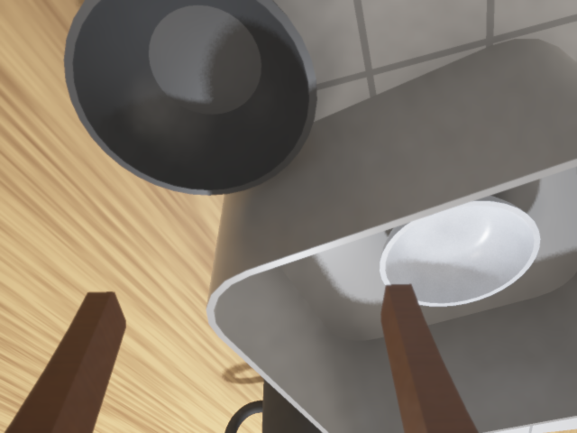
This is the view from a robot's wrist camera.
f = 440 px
**How far is the bowl @ (192, 89) from the bin @ (390, 182)?**
My estimate is 10.0 cm.

**If I drew a straight line from the spot at pixel (196, 153) to the spot at pixel (284, 272), how long would it be?**
Just about 11.2 cm.

**Checking: how far is the bowl @ (192, 89) from my camera right now?**
Roughly 19.7 cm.

**Between the bin @ (390, 182) and the spot at pixel (176, 354), what's closest to the camera?**
Pretty sure it's the bin @ (390, 182).

**How much distance separates the camera from the spot at pixel (444, 246)?**
The camera is 26.2 cm from the spot at pixel (444, 246).

**From the camera, how far is the spot at pixel (461, 274)?**
About 26.8 cm from the camera.

**Which lies at the greater depth: the spot at pixel (196, 153) or the spot at pixel (426, 118)?**
Probably the spot at pixel (196, 153).

